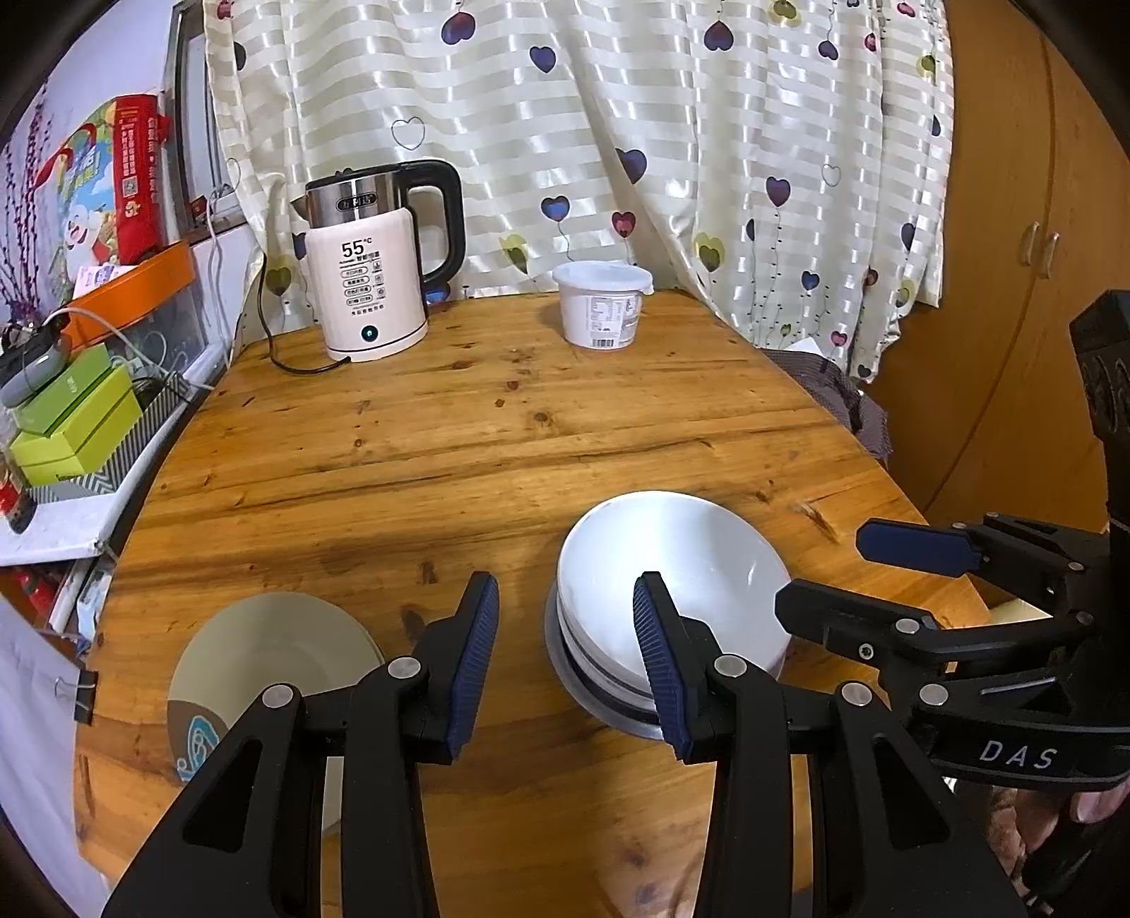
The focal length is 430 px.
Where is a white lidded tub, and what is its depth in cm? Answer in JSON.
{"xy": [601, 304], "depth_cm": 45.6}
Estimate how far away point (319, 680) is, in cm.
18.8
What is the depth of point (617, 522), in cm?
20.8
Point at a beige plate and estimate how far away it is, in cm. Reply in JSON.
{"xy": [276, 650], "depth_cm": 19.8}
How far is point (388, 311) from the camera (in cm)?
46.9
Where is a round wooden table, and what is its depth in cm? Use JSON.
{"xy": [495, 438], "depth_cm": 37.6}
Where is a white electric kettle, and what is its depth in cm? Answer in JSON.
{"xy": [368, 283], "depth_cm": 43.2}
